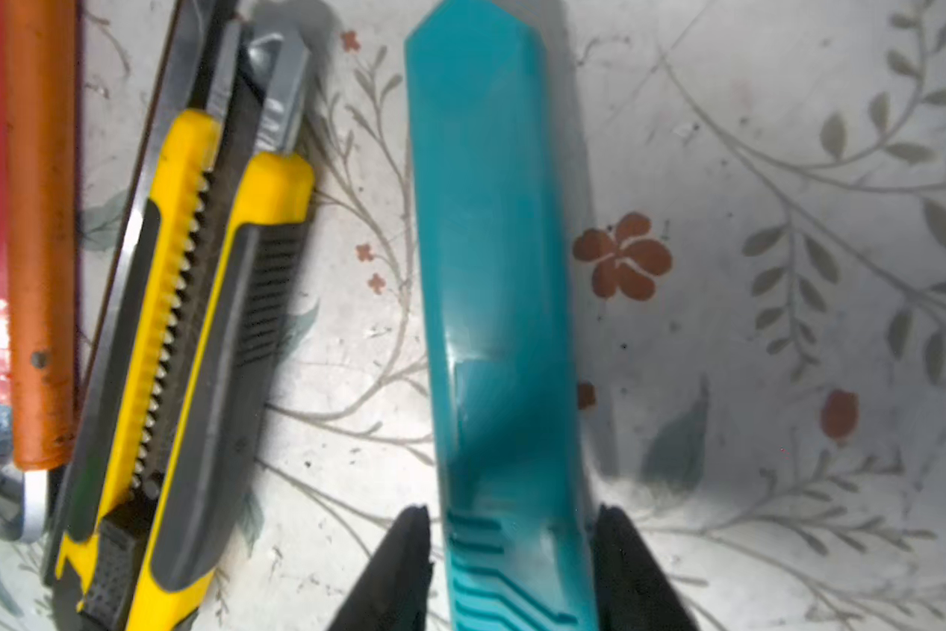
Which way, right or left, should the robot turn its wrist to bring the yellow knife located at (187,355) to the middle of the picture? left
After rotating the image 360 degrees, does the yellow knife located at (187,355) appear to the left of the teal cutter located at (499,278)? yes
